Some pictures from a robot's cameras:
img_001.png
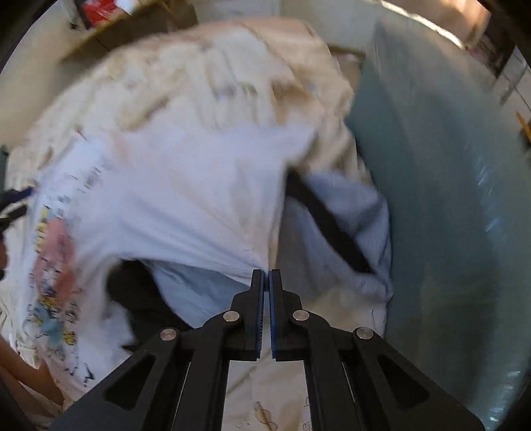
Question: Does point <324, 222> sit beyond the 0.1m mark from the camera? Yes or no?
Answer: yes

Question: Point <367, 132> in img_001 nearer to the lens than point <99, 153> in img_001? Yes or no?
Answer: yes

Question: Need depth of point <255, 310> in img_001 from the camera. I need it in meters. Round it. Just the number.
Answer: 0.08

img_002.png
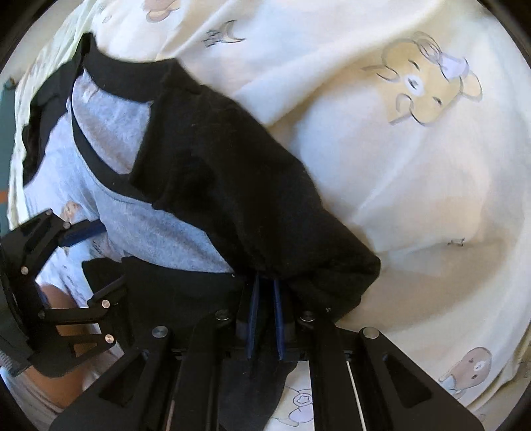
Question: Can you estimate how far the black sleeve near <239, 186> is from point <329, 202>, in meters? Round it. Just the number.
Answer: 0.04

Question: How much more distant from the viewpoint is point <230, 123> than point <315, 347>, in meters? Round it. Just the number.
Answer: 0.02

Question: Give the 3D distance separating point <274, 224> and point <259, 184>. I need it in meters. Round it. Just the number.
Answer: 0.02

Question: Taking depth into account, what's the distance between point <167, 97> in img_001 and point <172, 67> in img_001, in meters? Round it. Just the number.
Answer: 0.14

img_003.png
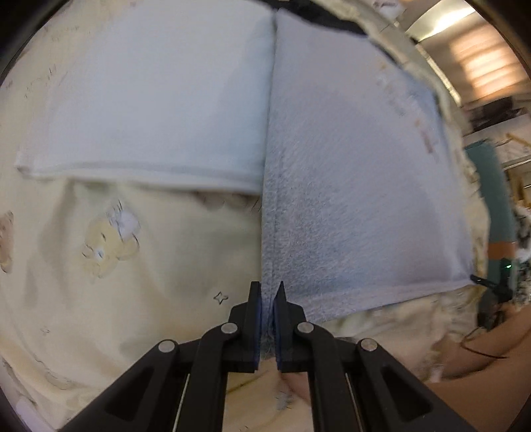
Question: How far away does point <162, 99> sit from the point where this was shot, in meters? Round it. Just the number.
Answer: 0.13

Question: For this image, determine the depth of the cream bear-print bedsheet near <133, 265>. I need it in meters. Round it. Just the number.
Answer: 0.12

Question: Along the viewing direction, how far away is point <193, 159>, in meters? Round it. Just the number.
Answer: 0.14

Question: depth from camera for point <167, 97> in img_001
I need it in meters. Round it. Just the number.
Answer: 0.34

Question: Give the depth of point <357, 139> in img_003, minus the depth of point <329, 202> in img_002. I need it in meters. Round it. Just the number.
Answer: 0.09

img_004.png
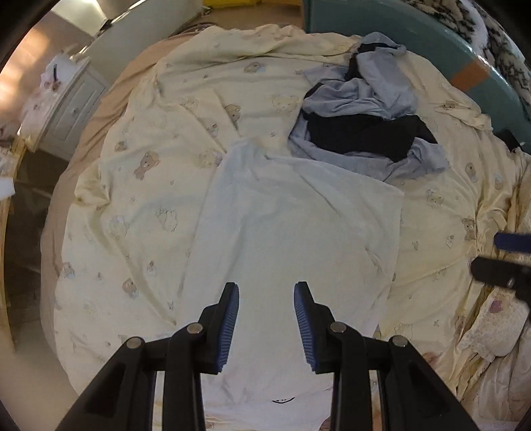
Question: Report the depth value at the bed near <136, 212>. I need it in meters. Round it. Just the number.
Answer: 0.38

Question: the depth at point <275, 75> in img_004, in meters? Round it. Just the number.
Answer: 0.39

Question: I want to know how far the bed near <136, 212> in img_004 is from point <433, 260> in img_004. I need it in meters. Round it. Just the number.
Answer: 0.62

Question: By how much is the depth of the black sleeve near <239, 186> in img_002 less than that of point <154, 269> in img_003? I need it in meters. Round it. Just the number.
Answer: 0.03

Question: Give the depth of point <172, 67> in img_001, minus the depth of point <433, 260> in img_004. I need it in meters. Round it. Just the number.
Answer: 0.06

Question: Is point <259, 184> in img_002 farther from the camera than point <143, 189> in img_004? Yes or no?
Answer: no

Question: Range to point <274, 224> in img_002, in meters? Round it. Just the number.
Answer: 0.09

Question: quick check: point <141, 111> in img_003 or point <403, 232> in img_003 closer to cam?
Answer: point <141, 111> in img_003

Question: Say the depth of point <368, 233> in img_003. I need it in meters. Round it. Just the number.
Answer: 0.17

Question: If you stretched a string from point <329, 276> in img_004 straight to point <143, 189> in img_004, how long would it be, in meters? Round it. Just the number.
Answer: 0.40

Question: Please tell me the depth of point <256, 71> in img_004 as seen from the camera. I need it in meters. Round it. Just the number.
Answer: 0.40

